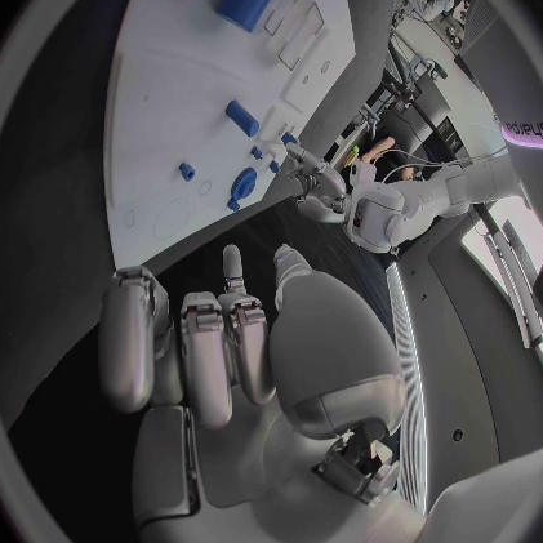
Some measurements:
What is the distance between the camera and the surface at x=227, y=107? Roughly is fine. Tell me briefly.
About 149 mm.

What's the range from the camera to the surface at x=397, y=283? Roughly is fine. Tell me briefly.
I'd estimate 2180 mm.

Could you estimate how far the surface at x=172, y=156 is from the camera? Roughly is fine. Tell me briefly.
139 mm, roughly.

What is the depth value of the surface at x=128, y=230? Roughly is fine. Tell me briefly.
The depth is 159 mm.

